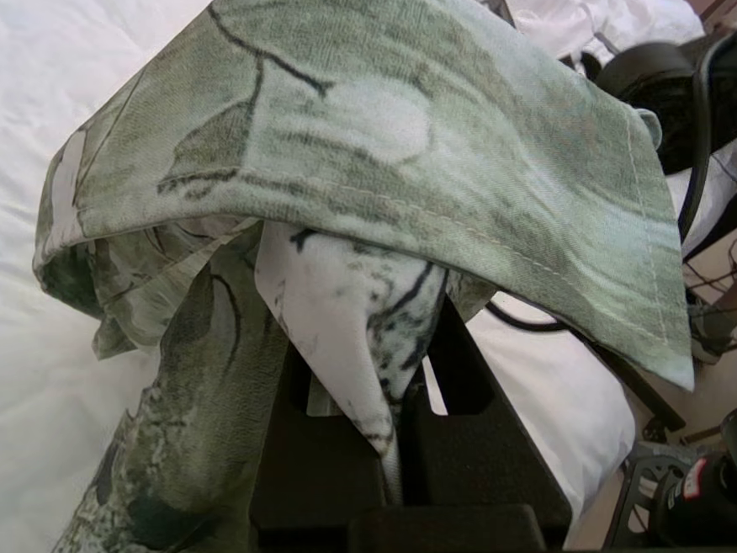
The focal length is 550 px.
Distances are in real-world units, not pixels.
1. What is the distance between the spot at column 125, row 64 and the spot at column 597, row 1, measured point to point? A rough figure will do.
92 centimeters.
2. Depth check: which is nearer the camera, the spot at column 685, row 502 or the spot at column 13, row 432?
The spot at column 13, row 432.
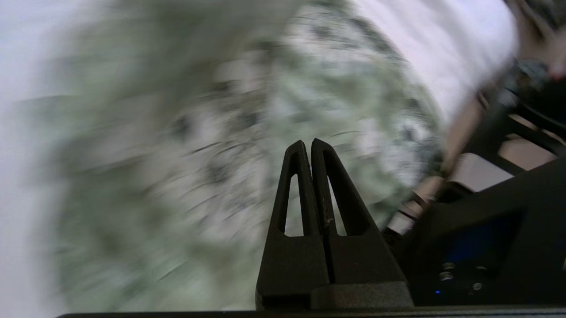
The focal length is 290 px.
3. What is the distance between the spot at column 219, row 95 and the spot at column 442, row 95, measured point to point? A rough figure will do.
31 centimeters.
